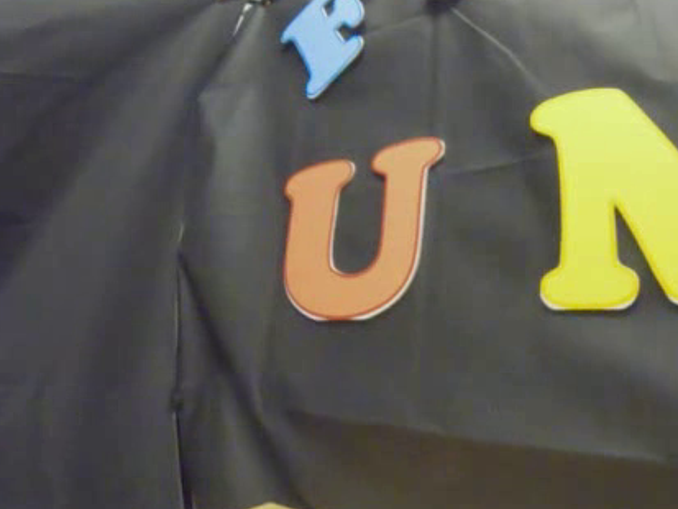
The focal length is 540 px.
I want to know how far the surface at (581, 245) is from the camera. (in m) Depth: 0.561 m.
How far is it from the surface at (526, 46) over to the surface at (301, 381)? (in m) Estimated: 0.708 m.
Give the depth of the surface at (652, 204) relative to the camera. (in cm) Looks like 51.1 cm.
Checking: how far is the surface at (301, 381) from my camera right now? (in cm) The camera is 83.9 cm from the surface at (301, 381).
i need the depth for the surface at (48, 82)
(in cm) Its depth is about 114.1 cm.
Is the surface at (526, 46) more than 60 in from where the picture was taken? nope
